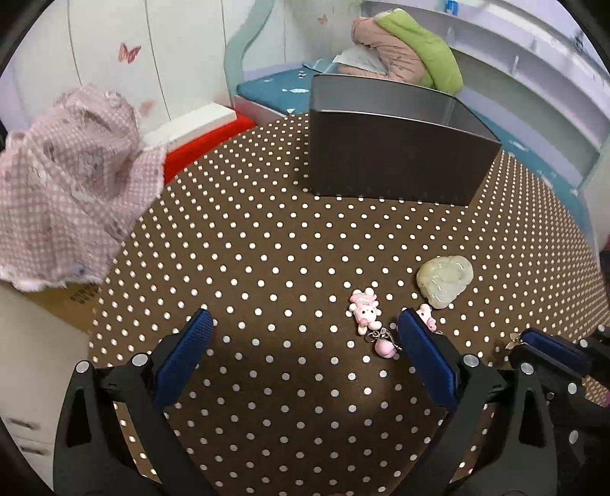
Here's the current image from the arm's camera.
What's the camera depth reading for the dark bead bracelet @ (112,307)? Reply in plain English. I can't find the dark bead bracelet in this picture.
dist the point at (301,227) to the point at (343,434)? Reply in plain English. Approximately 12.7 cm.
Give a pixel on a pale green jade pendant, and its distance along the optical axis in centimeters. (445,279), 12.1 cm
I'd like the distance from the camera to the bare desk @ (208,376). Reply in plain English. This photo doesn't show any bare desk.
